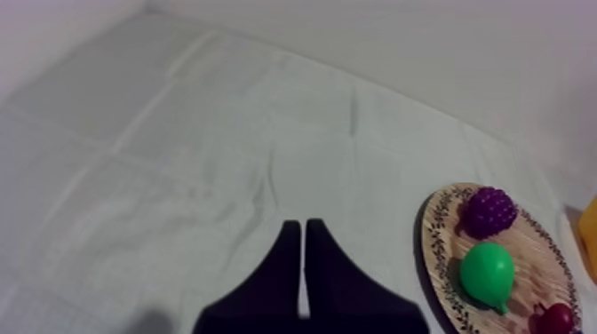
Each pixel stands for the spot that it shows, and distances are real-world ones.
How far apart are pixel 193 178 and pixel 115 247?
0.118 m

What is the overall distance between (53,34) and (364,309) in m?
0.587

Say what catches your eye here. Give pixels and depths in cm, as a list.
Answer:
- board (440,240): 37.9 cm

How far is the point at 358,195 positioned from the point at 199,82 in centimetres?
29.3

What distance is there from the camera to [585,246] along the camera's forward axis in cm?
48.7

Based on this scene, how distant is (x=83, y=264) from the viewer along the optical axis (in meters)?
0.265

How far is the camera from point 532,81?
1.890 ft

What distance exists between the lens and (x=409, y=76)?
2.095 ft

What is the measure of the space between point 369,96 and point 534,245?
0.384 meters

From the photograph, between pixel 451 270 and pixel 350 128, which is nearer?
pixel 451 270

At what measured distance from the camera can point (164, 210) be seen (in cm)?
32.9

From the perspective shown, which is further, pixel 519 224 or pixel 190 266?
pixel 519 224

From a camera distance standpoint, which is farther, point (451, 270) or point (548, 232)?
point (548, 232)

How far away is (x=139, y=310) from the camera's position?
252 mm

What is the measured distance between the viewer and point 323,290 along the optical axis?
7.8 cm

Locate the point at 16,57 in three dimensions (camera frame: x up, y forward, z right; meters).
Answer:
(0.164, 0.353, -0.410)

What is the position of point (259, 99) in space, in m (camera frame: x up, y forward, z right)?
(0.106, 0.507, -0.058)

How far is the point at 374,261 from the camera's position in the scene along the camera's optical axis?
345 mm
